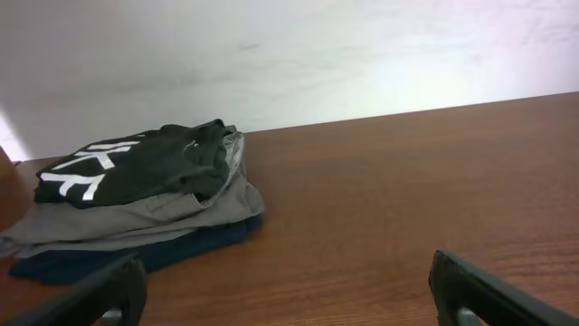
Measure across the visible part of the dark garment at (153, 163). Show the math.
Real span ≈ 24.1 cm
Edge pixels: (39, 170), (224, 159)
Span in pixels = √((224 − 39)² + (170 − 159)²) = 185 px
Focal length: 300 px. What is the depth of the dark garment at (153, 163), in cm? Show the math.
Distance from the camera = focal length × real span / span in pixels = 300 × 24.1 / 185 = 39.1 cm
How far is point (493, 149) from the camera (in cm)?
46.0
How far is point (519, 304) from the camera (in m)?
0.061
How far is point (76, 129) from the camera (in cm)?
60.1
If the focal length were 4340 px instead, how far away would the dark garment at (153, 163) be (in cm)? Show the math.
Distance from the camera = focal length × real span / span in pixels = 4340 × 24.1 / 185 = 565.4 cm
